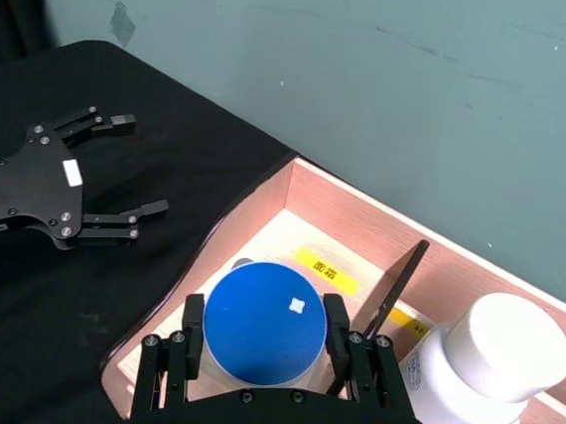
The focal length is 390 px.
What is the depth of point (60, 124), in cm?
28.2
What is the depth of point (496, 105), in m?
0.34
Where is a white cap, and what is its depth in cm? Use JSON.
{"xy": [504, 349], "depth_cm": 14.2}
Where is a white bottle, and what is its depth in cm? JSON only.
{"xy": [477, 369], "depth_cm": 14.6}
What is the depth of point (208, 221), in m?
0.42
